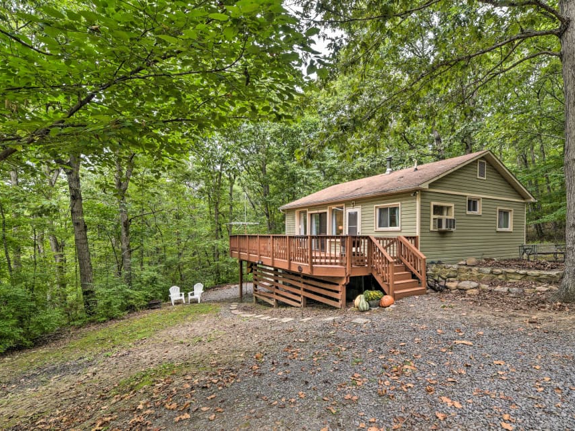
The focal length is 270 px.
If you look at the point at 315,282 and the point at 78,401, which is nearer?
the point at 78,401

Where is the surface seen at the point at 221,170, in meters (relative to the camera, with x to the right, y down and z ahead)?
(-4.70, -3.18, 18.57)

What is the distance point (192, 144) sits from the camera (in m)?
3.56

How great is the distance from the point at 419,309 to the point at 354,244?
2327 mm

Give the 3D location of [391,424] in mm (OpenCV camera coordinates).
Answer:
(946, 1935, 2548)

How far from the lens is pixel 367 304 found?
655 cm

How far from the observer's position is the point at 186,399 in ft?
10.2

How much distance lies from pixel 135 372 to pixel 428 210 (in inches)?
367

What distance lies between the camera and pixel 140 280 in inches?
485

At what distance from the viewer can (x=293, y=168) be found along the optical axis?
18434 mm

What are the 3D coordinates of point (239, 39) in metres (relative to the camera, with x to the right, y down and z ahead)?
(-0.43, -1.54, 2.32)

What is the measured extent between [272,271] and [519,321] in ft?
25.5

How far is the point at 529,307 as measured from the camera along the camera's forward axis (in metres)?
5.54

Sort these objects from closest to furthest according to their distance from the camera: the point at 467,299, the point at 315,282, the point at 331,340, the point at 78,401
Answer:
the point at 78,401 → the point at 331,340 → the point at 467,299 → the point at 315,282

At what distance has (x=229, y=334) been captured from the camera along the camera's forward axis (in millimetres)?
5795

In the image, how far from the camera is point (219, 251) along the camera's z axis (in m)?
18.8

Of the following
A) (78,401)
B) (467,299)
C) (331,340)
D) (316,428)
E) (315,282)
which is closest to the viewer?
(316,428)

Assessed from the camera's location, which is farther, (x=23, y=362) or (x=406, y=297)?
(x=406, y=297)

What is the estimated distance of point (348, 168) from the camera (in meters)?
19.0

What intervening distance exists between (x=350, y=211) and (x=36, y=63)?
1077 centimetres

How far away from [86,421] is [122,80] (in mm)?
3599

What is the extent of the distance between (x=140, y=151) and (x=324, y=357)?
3942 millimetres

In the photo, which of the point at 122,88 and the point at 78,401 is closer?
the point at 122,88
